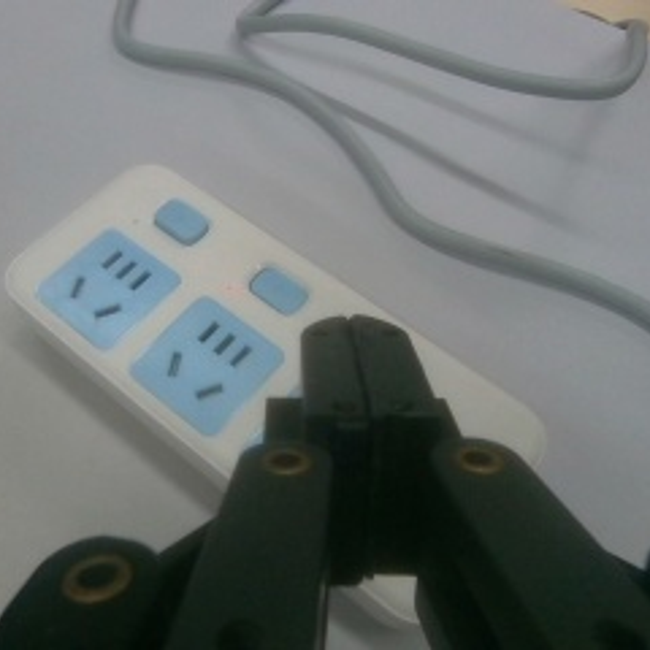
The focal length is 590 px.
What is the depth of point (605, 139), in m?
0.267
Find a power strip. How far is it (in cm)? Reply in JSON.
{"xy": [169, 326], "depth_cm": 17.9}
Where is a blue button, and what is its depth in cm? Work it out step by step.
Pixel: (277, 288)
Endpoints: (258, 274), (301, 306)
Size in the image = √((301 − 258)² + (306 − 274)²) = 54 px
True size ≈ 1.8 cm
Depth = focal length × true size ÷ size in the image = 590 × 1.8 ÷ 54 = 19.7 cm
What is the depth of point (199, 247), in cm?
19.4
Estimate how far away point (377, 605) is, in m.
0.161
